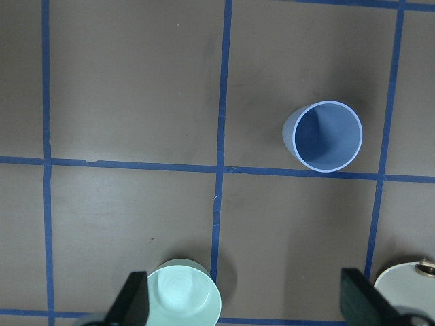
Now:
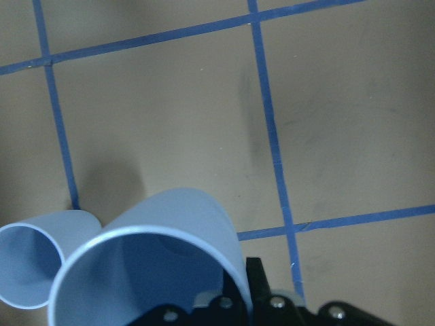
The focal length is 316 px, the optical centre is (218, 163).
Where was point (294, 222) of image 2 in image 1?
[224, 164]
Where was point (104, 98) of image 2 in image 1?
[89, 27]
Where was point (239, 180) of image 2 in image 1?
[189, 122]
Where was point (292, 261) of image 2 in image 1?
[216, 194]
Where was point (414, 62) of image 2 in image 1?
[338, 61]
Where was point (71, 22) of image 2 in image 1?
out of view
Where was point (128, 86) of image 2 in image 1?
[112, 22]
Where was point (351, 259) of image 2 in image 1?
[260, 201]
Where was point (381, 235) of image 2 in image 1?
[286, 187]
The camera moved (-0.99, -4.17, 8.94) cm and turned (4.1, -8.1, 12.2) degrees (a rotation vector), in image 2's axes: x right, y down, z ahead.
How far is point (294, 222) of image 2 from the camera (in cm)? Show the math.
In image 1: (224, 164)
Lens distortion: small
Corrected for the turn = (224, 164) rotated by (-4.1, 8.1, -12.2) degrees = (271, 181)
Shift in y = 181 - 222 = -41 px
Pixels from centre = 181 - 163 = 18 px
Depth = (focal length * move down - pixels from centre * move ahead) / shift = (316 * (-4.17) - 18 * 8.94) / (-41) = (-1317.72 - 160.92) / (-41) = -1478.64 / (-41) = 36.1 cm
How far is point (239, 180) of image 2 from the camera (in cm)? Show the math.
In image 1: (189, 122)
Lens distortion: small
Corrected for the turn = (189, 122) rotated by (-4.1, 8.1, -12.2) degrees = (228, 147)
Shift in y = 147 - 180 = -33 px
Pixels from centre = 147 - 163 = -16 px
Depth = (focal length * move down - pixels from centre * move ahead) / shift = (316 * (-4.17) - (-16) * 8.94) / (-33) = (-1317.72 - (-143.04)) / (-33) = -1174.68 / (-33) = 35.6 cm
